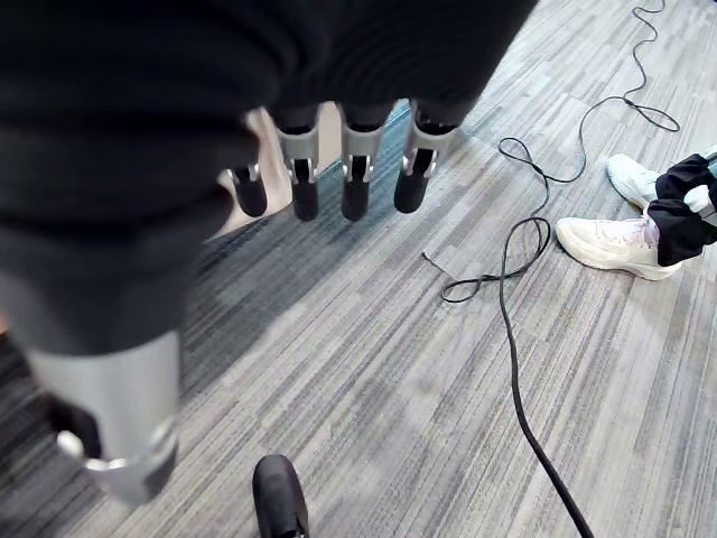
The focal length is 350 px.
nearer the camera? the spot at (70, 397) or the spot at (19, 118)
The spot at (19, 118) is closer to the camera.
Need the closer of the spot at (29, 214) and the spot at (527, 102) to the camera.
The spot at (29, 214).
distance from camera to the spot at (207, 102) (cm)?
Approximately 6.2cm.
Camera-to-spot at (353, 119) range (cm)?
About 14.4cm from the camera.
